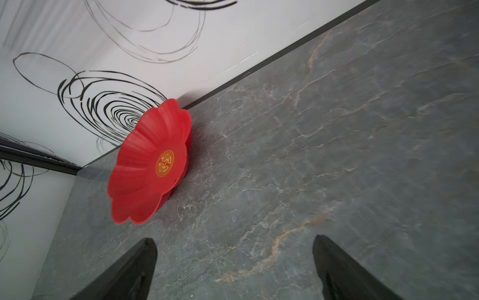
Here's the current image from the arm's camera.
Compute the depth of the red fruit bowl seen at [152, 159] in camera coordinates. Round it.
0.42 m
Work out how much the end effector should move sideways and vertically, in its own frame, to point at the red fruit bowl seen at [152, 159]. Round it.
0.21 m to the left, 0.12 m down
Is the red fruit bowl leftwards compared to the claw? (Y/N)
Y
